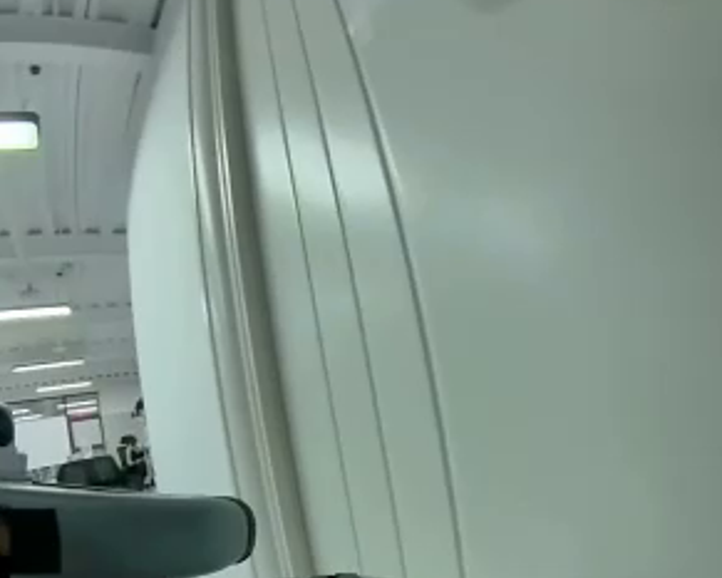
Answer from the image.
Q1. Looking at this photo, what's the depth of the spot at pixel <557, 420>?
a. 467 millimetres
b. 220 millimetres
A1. b. 220 millimetres

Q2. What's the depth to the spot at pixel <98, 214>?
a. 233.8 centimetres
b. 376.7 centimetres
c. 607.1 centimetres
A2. a. 233.8 centimetres

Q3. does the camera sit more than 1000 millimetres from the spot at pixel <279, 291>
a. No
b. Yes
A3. a. No

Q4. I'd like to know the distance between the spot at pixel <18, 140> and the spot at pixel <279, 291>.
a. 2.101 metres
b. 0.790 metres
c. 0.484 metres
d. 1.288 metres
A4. a. 2.101 metres

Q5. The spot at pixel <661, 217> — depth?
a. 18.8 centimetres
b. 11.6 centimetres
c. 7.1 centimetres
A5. a. 18.8 centimetres

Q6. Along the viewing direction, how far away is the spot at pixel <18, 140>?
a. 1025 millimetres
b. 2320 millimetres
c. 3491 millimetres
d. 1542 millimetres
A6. d. 1542 millimetres

